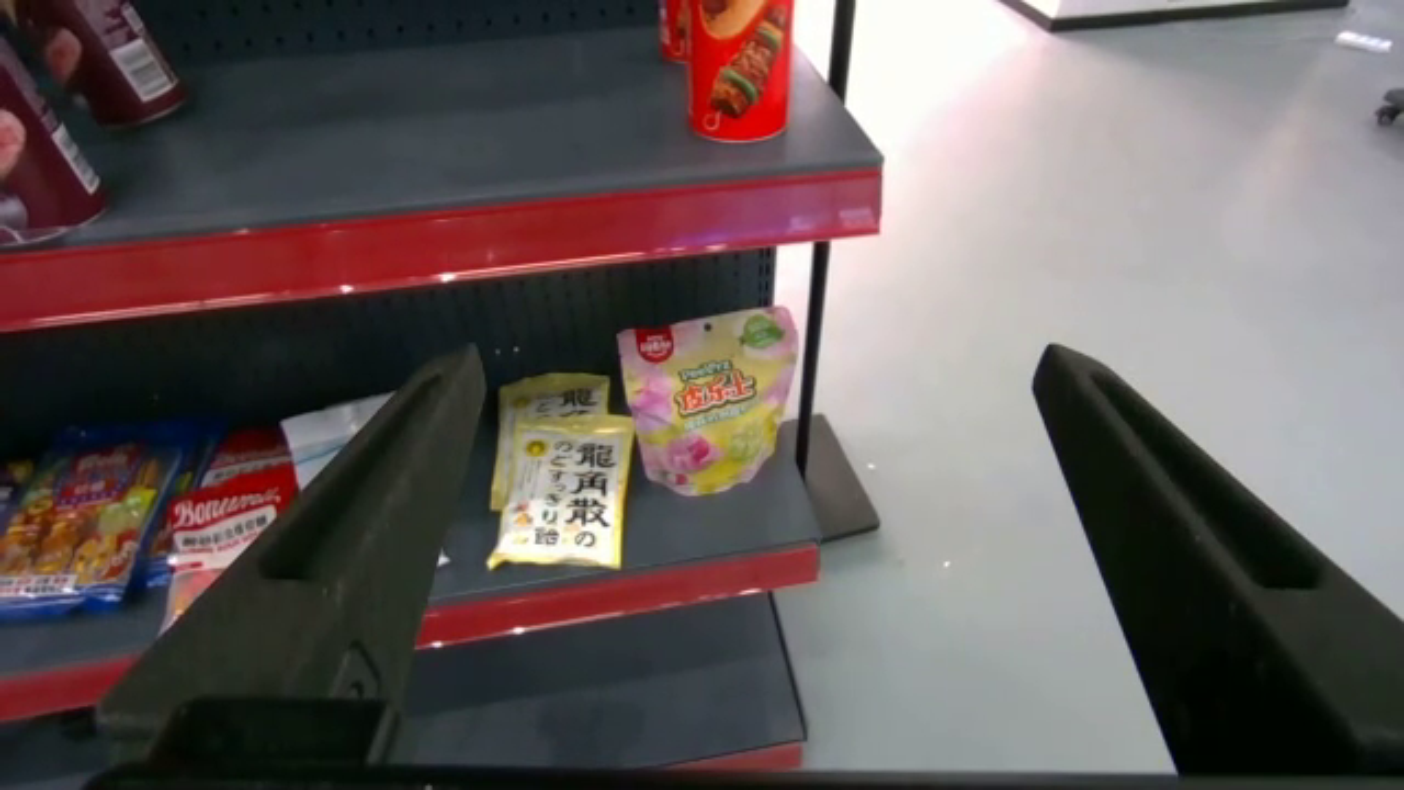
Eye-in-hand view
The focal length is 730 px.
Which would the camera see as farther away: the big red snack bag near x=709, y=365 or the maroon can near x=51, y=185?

big red snack bag

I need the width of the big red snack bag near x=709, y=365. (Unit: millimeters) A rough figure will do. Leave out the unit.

162

